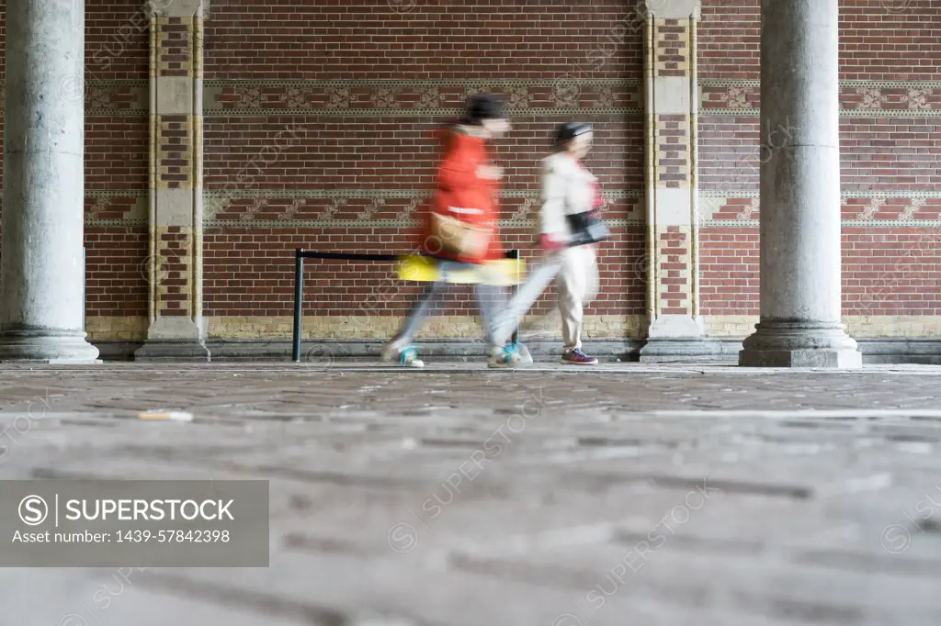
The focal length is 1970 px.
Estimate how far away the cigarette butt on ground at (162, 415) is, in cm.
495.3
